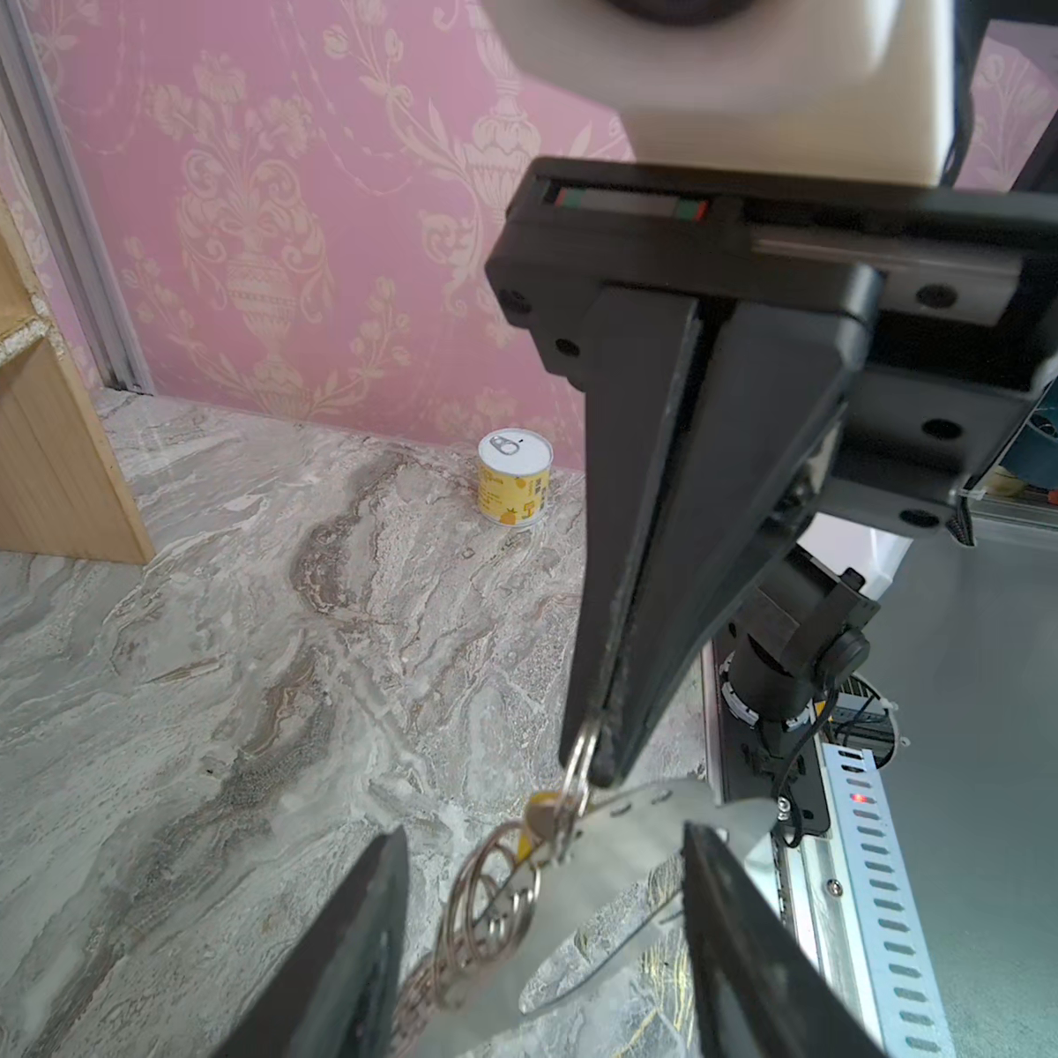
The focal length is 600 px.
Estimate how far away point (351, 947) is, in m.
0.071
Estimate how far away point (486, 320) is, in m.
0.667
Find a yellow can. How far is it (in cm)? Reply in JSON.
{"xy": [514, 453], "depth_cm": 59.4}
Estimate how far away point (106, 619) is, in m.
0.480
